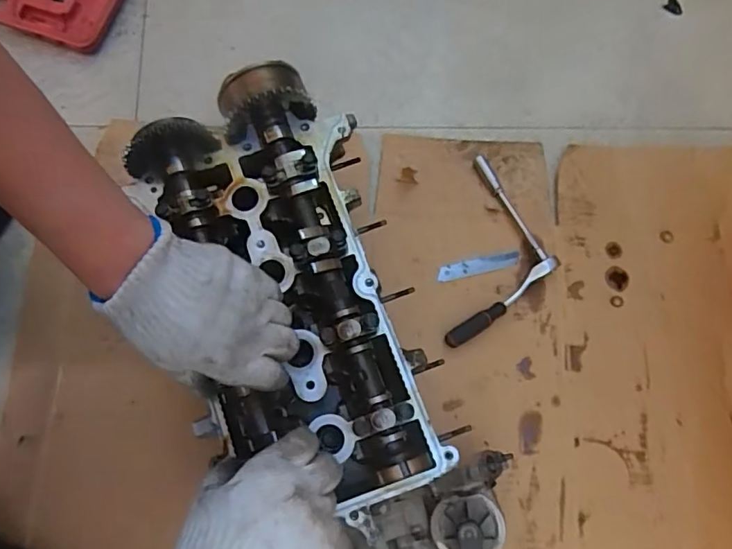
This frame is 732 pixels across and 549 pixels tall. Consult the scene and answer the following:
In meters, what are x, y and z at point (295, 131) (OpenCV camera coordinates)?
(-0.067, -0.133, 0.510)

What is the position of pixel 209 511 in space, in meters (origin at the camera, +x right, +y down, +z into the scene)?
(-0.096, 0.145, 0.312)

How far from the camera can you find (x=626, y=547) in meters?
0.537

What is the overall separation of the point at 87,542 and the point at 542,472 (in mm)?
463

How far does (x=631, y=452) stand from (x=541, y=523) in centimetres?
12.2

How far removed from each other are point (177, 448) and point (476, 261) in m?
0.385

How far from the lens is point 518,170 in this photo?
66.2 cm

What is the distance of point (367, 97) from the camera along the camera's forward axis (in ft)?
2.245

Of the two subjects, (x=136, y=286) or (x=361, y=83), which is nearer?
(x=136, y=286)

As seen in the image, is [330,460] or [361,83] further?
[361,83]

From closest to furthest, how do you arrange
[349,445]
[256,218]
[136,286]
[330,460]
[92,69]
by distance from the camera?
[136,286] → [330,460] → [349,445] → [256,218] → [92,69]

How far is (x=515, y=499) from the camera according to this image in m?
0.544

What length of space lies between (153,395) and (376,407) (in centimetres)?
26.1

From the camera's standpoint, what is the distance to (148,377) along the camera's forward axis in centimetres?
54.3

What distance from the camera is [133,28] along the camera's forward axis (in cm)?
67.8

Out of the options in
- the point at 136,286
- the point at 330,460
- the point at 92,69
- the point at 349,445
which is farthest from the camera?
the point at 92,69

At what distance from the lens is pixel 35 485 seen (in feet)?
1.665

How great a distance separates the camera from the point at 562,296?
0.618 metres

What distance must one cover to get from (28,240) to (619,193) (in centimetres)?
68.9

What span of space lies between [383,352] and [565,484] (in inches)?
9.90

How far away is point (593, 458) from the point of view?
1.843 feet

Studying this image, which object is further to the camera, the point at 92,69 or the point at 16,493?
the point at 92,69

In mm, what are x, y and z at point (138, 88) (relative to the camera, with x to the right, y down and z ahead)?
(-279, -227, 652)
